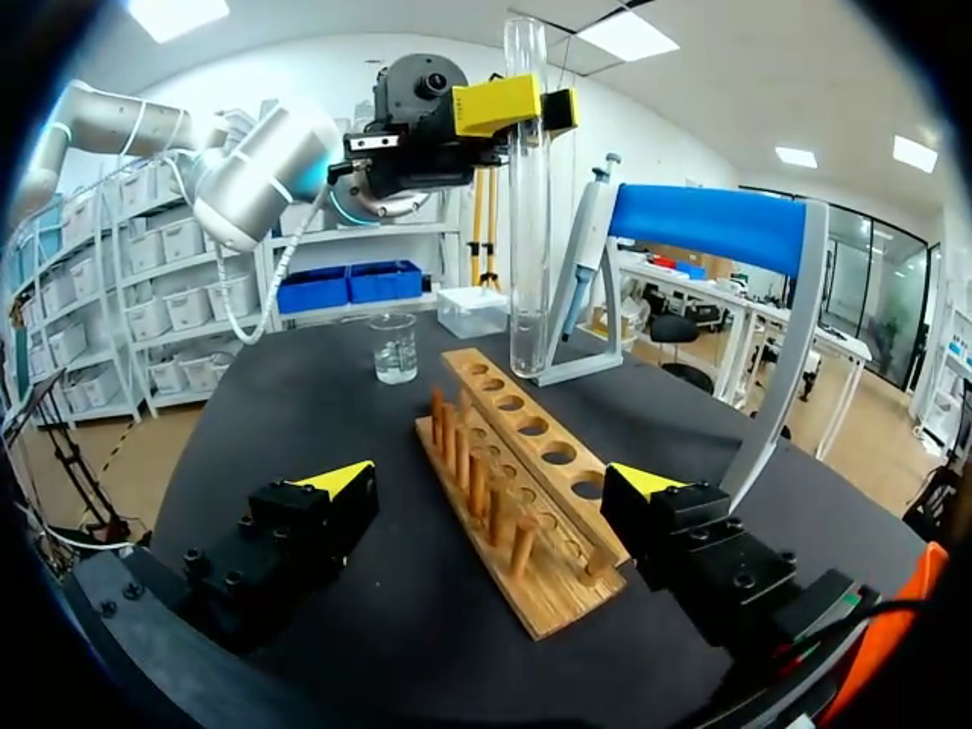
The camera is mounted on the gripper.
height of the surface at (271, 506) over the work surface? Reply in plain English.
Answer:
The surface at (271, 506) is 14.7 cm above the work surface.
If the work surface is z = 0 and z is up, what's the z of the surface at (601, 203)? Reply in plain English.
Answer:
Measured up from the work surface, the surface at (601, 203) is at 23.9 cm.
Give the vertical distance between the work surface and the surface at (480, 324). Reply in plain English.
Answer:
Measured up from the work surface, the surface at (480, 324) is at 2.3 cm.
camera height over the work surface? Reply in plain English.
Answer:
The camera is 20.8 cm above the work surface.
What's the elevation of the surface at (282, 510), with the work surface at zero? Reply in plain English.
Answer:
Measured up from the work surface, the surface at (282, 510) is at 14.7 cm.
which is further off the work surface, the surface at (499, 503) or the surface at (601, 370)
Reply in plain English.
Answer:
Of the surface at (499, 503) and the surface at (601, 370), the surface at (499, 503) is higher.
